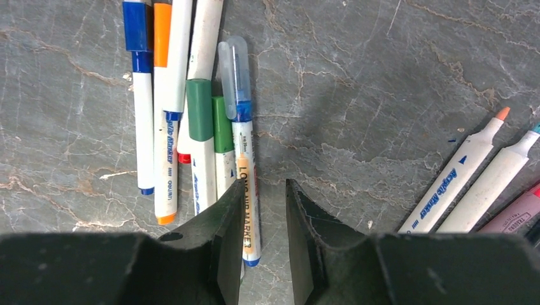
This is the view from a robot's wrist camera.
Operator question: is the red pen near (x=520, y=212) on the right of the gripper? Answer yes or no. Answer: Yes
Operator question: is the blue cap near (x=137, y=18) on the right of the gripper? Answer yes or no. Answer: No
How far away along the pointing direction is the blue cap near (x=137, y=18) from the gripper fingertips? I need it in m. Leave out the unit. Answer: 0.054
